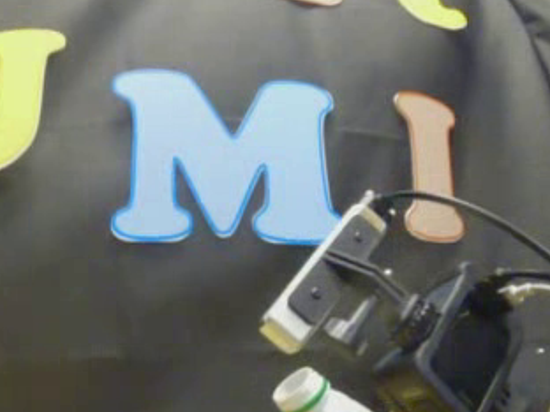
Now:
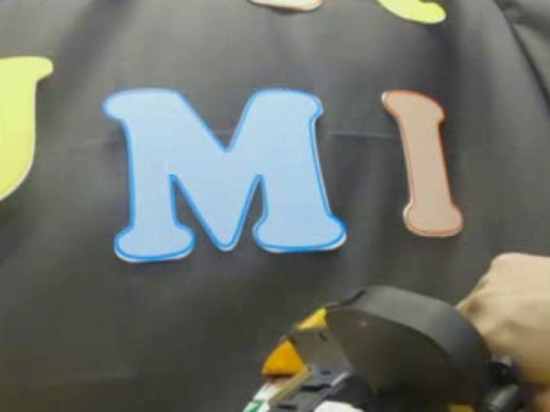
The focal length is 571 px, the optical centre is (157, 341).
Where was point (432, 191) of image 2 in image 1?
[436, 195]
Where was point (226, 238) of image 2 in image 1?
[224, 225]
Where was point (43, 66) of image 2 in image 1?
[55, 40]
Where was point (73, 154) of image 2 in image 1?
[77, 129]
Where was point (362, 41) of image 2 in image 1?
[380, 41]
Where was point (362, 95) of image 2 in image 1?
[374, 95]
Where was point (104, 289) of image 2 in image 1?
[97, 266]
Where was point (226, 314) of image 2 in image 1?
[218, 300]
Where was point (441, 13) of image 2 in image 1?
[463, 20]
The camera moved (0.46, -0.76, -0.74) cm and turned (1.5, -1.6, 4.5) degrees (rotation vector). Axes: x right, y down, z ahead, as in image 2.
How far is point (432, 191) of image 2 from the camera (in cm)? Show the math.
Match in image 1: (436, 195)
Lens distortion: too large to triangulate
Depth ≈ 90.5 cm
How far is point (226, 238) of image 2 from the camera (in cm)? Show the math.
Match in image 1: (224, 225)
Lens distortion: too large to triangulate
Depth ≈ 84.7 cm
